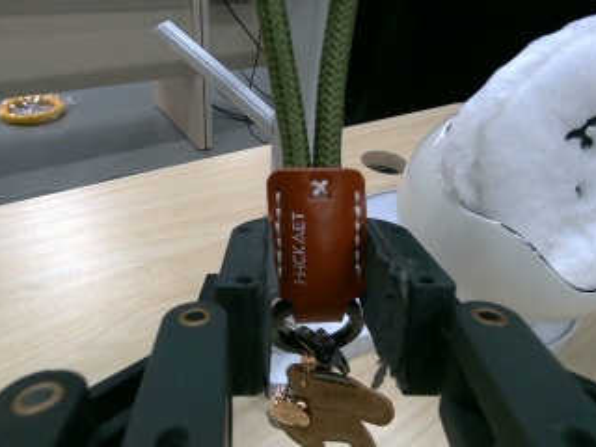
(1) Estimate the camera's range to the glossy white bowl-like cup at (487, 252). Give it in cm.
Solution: ~19.5 cm
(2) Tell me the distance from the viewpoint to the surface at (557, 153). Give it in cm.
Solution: ~19.5 cm
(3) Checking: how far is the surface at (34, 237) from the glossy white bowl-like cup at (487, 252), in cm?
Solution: ~29.1 cm
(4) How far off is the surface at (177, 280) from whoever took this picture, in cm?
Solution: ~26.3 cm
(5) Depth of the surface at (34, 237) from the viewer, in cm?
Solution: ~28.1 cm
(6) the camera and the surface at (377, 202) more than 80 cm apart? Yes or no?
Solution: No
